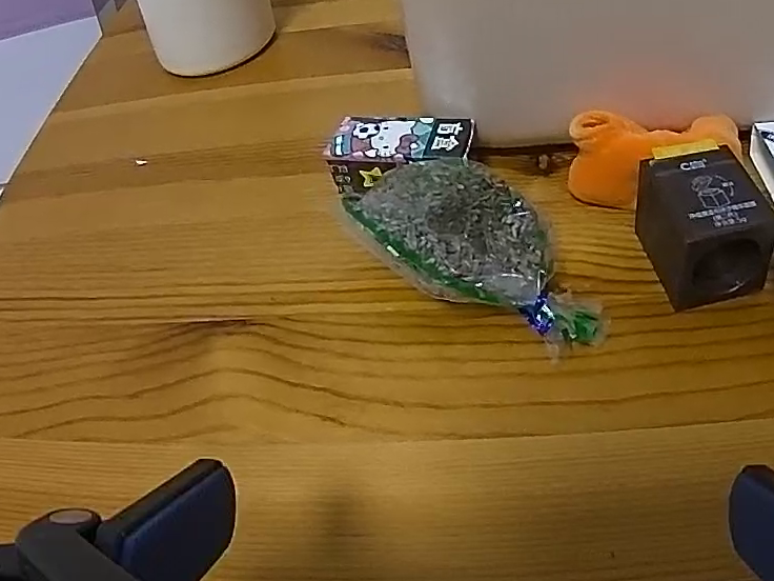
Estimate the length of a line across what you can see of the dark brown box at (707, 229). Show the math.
Physical size ≈ 4.6 cm
Endpoints: (689, 154), (725, 299)
Size in the image = √((725 - 689)² + (299 - 154)²) = 149 px
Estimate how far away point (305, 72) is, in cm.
35.1
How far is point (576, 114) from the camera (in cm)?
27.4
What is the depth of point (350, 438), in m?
0.219
